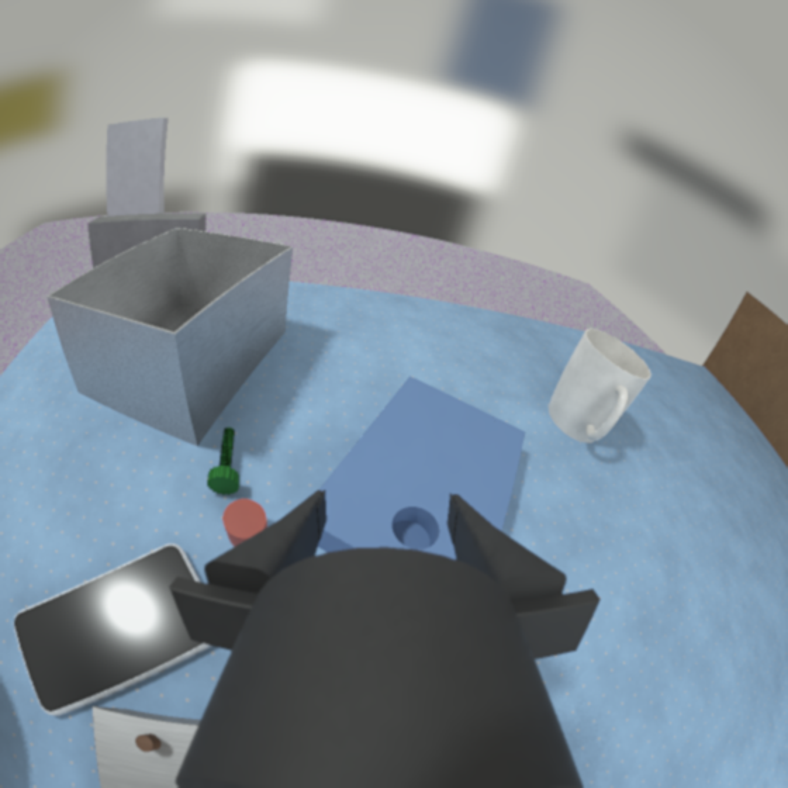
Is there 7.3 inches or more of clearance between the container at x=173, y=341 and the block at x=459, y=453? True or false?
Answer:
false
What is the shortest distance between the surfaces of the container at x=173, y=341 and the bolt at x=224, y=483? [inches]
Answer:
0.7
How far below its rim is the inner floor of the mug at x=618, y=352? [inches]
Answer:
4.1
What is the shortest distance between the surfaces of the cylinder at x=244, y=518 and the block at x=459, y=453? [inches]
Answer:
0.8
